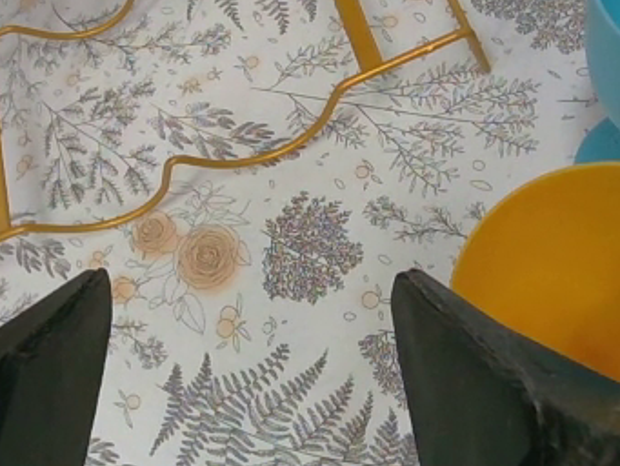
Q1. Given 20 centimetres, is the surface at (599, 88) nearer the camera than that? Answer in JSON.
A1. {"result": false}

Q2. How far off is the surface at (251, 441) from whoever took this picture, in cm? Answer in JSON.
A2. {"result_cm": 37.1}

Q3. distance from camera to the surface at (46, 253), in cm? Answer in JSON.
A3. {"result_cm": 44.4}

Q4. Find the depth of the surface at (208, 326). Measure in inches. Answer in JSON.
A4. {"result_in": 15.6}

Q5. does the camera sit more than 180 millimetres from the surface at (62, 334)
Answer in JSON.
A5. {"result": false}

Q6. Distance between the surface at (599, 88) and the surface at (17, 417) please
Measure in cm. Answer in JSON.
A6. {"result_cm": 23.0}

